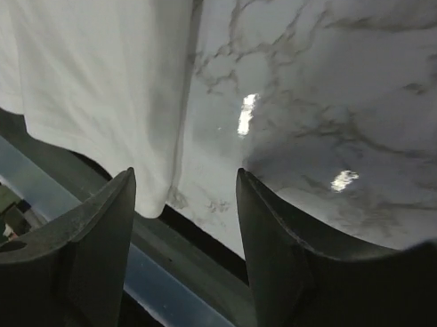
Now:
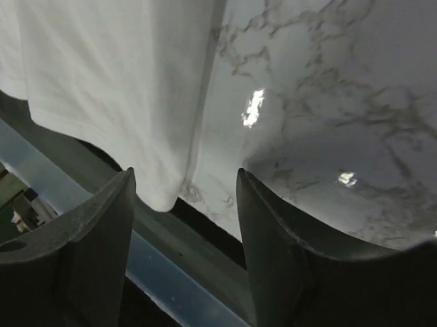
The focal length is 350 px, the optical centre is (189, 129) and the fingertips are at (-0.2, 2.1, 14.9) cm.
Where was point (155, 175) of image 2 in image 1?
[144, 184]
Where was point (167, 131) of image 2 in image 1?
[154, 143]
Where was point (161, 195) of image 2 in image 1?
[150, 202]
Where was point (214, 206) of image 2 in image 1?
[199, 212]
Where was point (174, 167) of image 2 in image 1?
[161, 176]
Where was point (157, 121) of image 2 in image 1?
[144, 133]
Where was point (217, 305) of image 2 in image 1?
[207, 309]
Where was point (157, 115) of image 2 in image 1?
[145, 127]
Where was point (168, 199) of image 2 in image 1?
[156, 206]
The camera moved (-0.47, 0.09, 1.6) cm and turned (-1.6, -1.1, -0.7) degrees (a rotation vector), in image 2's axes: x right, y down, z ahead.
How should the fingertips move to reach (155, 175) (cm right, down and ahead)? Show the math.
Same point in image 1: (144, 184)
Lens distortion: small
With the camera's turn undone = (144, 184) rotated by (1.6, 1.1, 0.7) degrees = (150, 173)
Parallax in x = 150 - 155 = -5 px, too small to triangulate
Estimated depth ≈ 18.8 cm
Right of the camera = (x - centre x) × depth / focal length = (155 - 189) × 18.8 / 350 = -1.8 cm
Down from the camera = (y - centre y) × depth / focal length = (175 - 129) × 18.8 / 350 = 2.5 cm
Offset = (right, down, depth) - fingertips = (-1.8, 2.5, 18.8) - (-0.2, 2.1, 14.9) = (-1.6, 0.4, 3.9) cm
Is that point where the fingertips would close? no
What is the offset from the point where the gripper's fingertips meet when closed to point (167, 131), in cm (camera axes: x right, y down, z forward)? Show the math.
Same point in image 1: (154, 143)
Lens distortion: small
With the camera's turn undone = (154, 143) rotated by (1.6, 1.1, 0.7) degrees = (161, 133)
Parallax in x = 161 - 167 = -6 px, too small to triangulate
Estimated depth ≈ 14.7 cm
Right of the camera = (x - centre x) × depth / focal length = (167 - 189) × 14.7 / 350 = -0.9 cm
Down from the camera = (y - centre y) × depth / focal length = (131 - 129) × 14.7 / 350 = 0.1 cm
Offset = (right, down, depth) - fingertips = (-0.9, 0.1, 14.7) - (-0.2, 2.1, 14.9) = (-0.7, -2.0, -0.2) cm
Is that point where the fingertips would close? maybe
